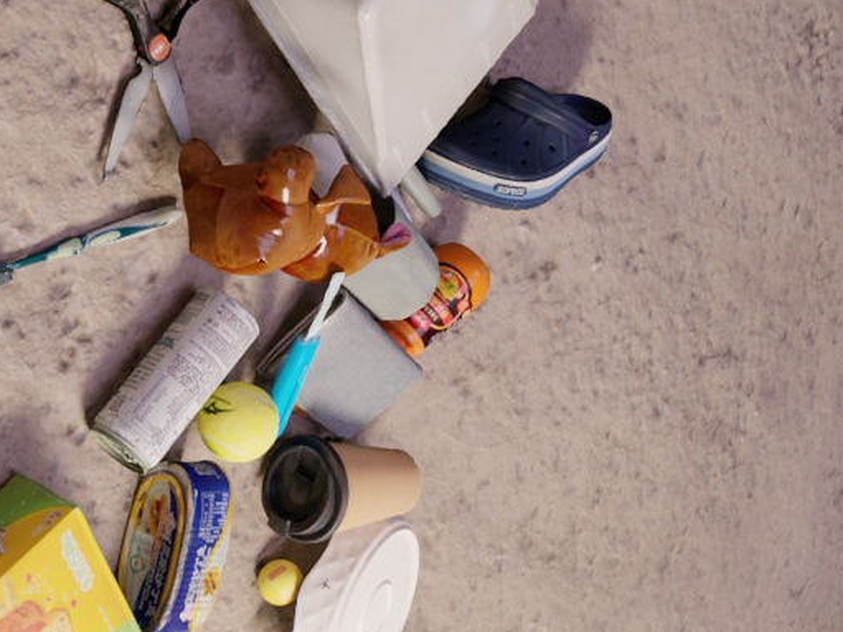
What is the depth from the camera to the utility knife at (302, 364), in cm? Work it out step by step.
Edge pixels: (340, 272), (275, 434)
Real size across the view: about 14.0 cm
Apparent size = sqrt((340 - 275)^2 + (434 - 272)^2) = 175 px
Focal length: about 1510 px
Distance = focal length * real size / apparent size = 1510 * 14.0 / 175 = 120.8 cm
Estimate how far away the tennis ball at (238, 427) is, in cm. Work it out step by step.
Edge pixels: (195, 422), (280, 422)
Real size across the view: about 6.8 cm
Apparent size = 280 - 195 = 85 px
Distance = focal length * real size / apparent size = 1510 * 6.8 / 85 = 120.8 cm
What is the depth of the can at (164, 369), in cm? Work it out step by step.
Edge pixels: (238, 301), (112, 458)
Real size across the view: about 15.3 cm
Apparent size = sqrt((238 - 112)^2 + (458 - 301)^2) = 201 px
Distance = focal length * real size / apparent size = 1510 * 15.3 / 201 = 114.9 cm
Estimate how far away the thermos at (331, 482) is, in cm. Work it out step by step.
Edge pixels: (261, 488), (421, 488)
Real size across the view: about 14.0 cm
Apparent size = 421 - 261 = 160 px
Distance = focal length * real size / apparent size = 1510 * 14.0 / 160 = 132.1 cm
